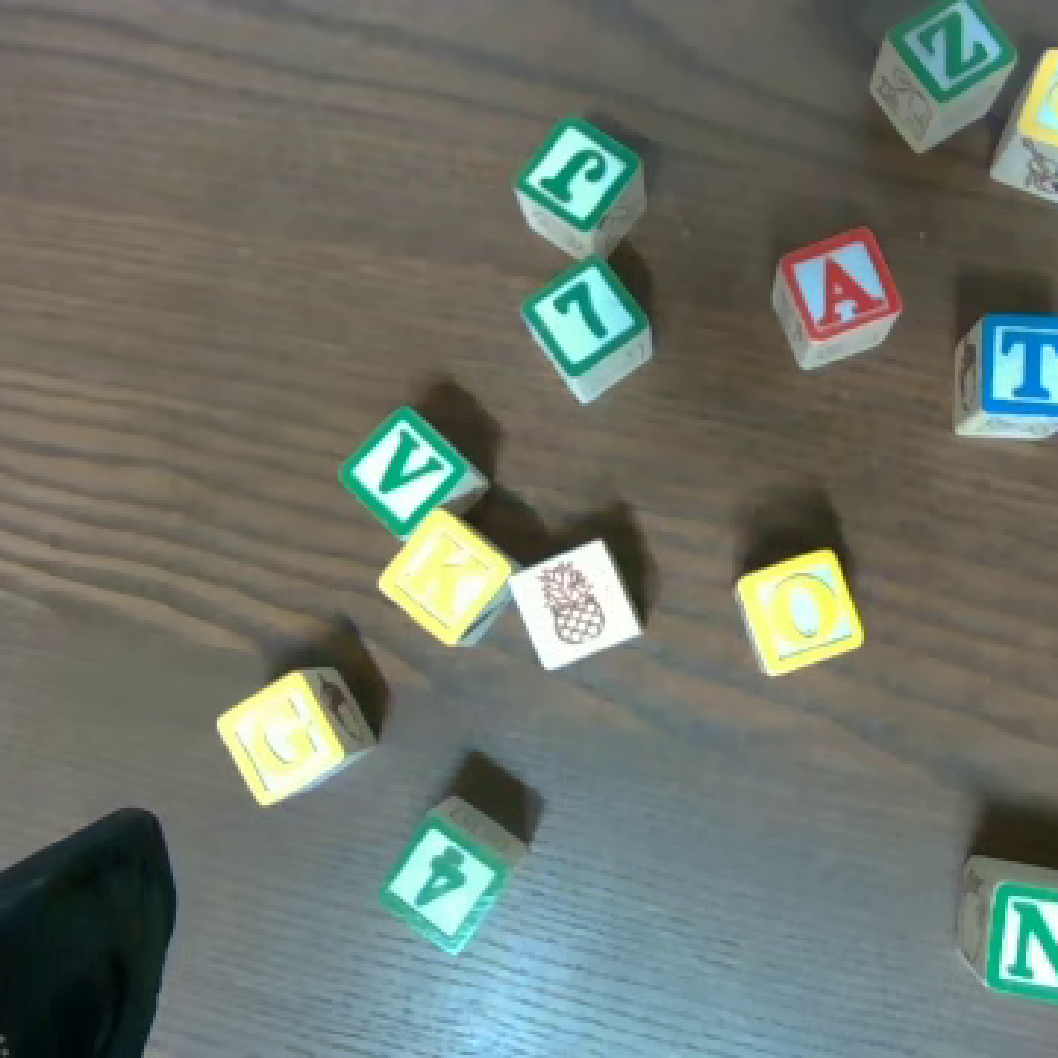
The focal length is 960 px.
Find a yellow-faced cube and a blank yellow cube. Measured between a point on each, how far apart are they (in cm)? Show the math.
Yellow-faced cube: pixel (794, 598), depth ≈ 27.5 cm
Blank yellow cube: pixel (298, 733), depth ≈ 28.0 cm
Gap across the image ≈ 15.0 cm
Depth gap = 28.0 - 27.5 = 0.5 cm
Total distance = √(gap across the image² + depth gap²) = √(15.0² + 0.5²) = 15.0 cm
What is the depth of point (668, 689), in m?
0.30
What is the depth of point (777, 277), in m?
0.29
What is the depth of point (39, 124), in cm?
34.7
